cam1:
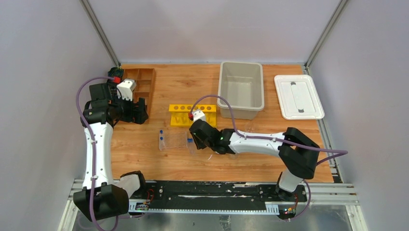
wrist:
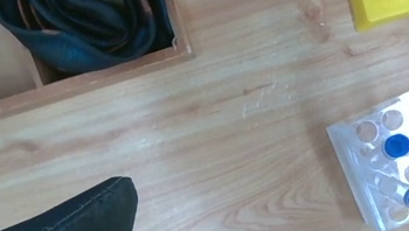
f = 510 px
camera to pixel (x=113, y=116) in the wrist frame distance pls Approximately 0.350 m.
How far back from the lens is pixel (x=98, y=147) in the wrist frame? The depth is 0.352 m.
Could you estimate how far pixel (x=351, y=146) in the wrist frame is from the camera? I'd say 0.332 m.
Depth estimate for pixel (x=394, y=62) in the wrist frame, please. It's roughly 0.340 m from the lens.
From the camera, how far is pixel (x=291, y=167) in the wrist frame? The camera is 0.346 m from pixel (x=291, y=167) in the wrist frame.
